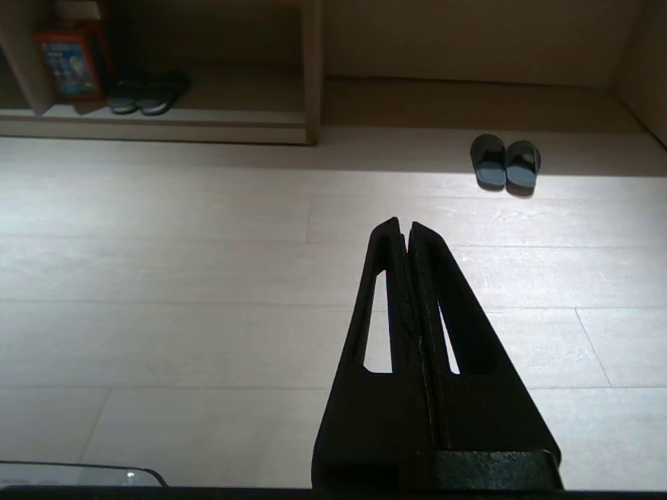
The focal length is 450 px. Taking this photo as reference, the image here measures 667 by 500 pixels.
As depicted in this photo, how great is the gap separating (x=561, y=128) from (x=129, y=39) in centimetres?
159.9

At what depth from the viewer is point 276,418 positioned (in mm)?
772

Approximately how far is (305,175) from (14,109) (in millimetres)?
906

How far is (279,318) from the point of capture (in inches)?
36.79

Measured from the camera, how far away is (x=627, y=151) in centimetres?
140.6

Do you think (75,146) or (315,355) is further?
(75,146)

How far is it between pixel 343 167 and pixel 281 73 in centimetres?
53.3

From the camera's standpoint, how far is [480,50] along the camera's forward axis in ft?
5.56

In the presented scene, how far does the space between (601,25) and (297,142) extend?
1.25 m

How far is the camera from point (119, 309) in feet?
3.14

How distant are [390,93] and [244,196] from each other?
0.79 meters

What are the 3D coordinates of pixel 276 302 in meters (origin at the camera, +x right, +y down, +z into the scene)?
(-0.119, 0.111, 0.966)

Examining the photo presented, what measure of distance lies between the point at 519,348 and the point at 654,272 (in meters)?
0.45

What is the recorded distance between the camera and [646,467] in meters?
0.69

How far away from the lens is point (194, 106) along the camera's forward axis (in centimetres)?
144.8

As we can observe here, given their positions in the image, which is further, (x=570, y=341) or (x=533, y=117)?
(x=533, y=117)

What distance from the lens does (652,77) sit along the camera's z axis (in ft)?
4.86

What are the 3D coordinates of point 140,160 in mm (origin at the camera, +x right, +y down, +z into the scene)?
(-565, -264, 1365)

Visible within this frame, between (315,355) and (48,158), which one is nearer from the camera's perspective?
(315,355)

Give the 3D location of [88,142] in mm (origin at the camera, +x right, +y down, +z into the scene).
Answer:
(-747, -331, 1434)

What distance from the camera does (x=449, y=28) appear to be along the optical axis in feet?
5.40
